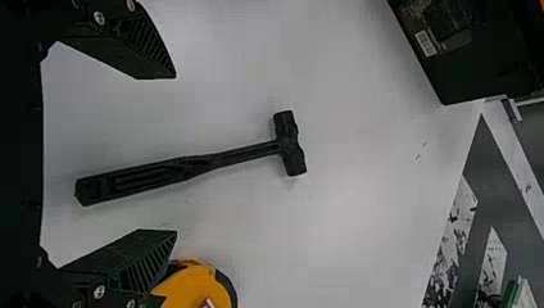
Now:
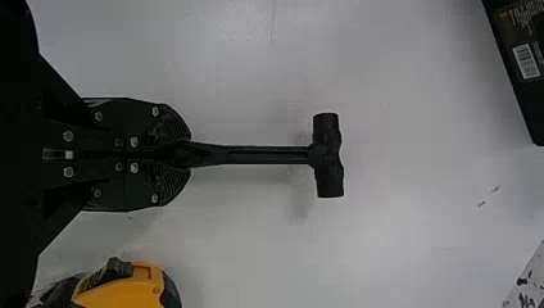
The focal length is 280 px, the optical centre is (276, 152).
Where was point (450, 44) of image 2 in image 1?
[372, 37]
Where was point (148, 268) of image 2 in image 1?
[193, 261]
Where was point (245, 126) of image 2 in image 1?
[238, 130]
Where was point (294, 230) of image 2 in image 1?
[292, 206]
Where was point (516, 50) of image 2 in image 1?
[417, 35]
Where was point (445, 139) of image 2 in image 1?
[383, 112]
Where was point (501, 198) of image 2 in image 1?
[428, 150]
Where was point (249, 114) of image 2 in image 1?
[239, 120]
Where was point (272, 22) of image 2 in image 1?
[240, 41]
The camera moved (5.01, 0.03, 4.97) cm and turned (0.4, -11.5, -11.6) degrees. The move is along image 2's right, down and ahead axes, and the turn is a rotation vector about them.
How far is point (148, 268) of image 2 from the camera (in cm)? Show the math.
Match in image 1: (193, 261)
Lens distortion: small
Corrected for the turn = (193, 261) rotated by (-0.4, 11.5, 11.6) degrees = (232, 246)
Parallax in x = 232 - 148 = 84 px
Pixels from centre = 232 - 276 = -44 px
Depth = (focal length · move right - pixels from centre · move ahead) / parallax = (280 · 5.01 - (-44) · 4.97) / 84 = (1402.8 - (-218.68)) / 84 = 1621.48 / 84 = 19.3 cm
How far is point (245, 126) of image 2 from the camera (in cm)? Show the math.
Match in image 1: (238, 130)
Lens distortion: small
Corrected for the turn = (238, 130) rotated by (-0.4, 11.5, 11.6) degrees = (299, 131)
Parallax in x = 299 - 245 = 54 px
Pixels from centre = 299 - 276 = 23 px
Depth = (focal length · move right - pixels from centre · move ahead) / parallax = (280 · 5.01 - 23 · 4.97) / 54 = (1402.8 - 114.31) / 54 = 1288.49 / 54 = 23.9 cm
